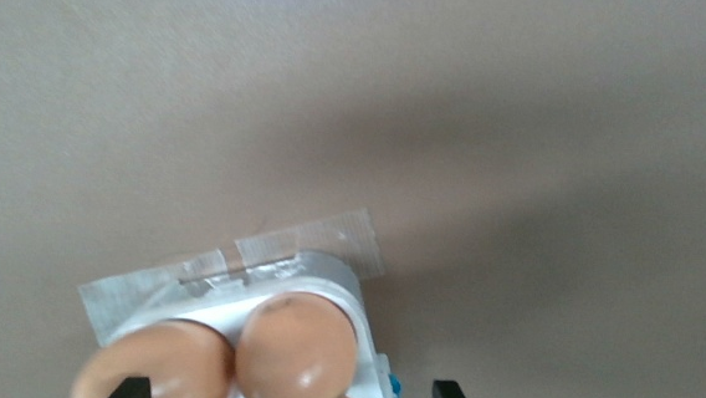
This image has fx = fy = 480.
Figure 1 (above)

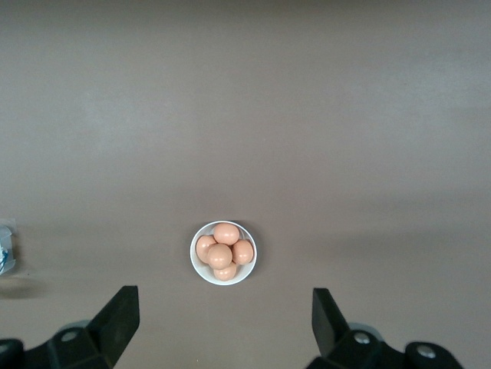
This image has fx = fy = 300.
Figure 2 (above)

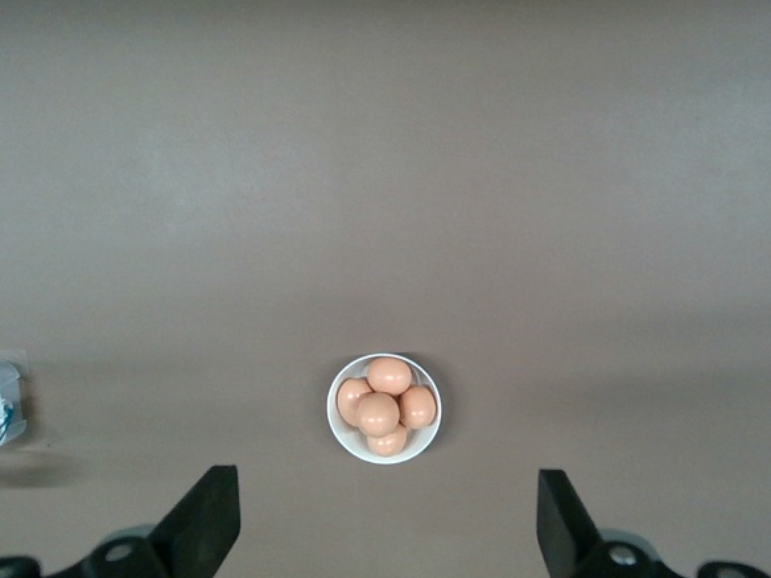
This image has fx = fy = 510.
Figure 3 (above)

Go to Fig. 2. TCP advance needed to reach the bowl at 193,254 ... 364mm
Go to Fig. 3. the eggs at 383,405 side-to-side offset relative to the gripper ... left by 27mm
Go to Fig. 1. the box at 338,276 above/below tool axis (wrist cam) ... up by 34mm
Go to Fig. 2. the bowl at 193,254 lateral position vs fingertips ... left by 83mm
